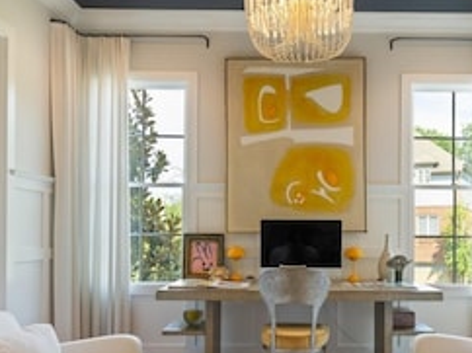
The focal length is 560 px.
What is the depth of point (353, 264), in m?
4.641
